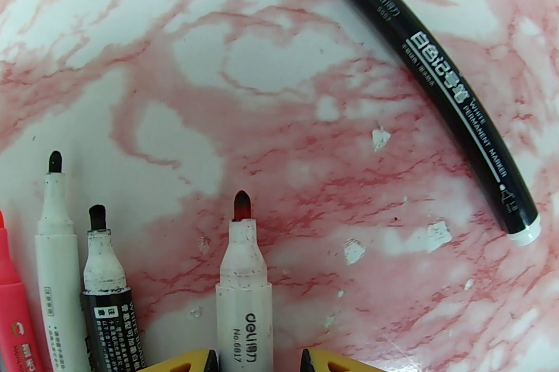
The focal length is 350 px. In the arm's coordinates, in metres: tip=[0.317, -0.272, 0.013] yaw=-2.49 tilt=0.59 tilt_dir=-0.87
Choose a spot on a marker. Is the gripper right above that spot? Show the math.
Marker: pixel (245, 350)
Where the gripper would land: (239, 351)
Error right in the picture ~ 0.002 m
Error up in the picture ~ 0.002 m
Picture right, in the arm's axes = (cos(yaw), sin(yaw)) = (cos(-2.49), sin(-2.49)) = (-0.795, -0.606)
Picture up, in the arm's axes = (-sin(yaw), cos(yaw)) = (0.606, -0.795)
Move = error right * picture right + error up * picture up = 0.002 * (-0.795, -0.606) + 0.002 * (0.606, -0.795) = (0.000, -0.003) m
New position = tip + move = (0.317, -0.272) + (0.000, -0.003) = (0.317, -0.275) m
Distance to move = sqrt(0.000**2 + (-0.003)**2) = 0.003 m
Lined up (within 0.02 m)? 0.003 < 0.02, so yes
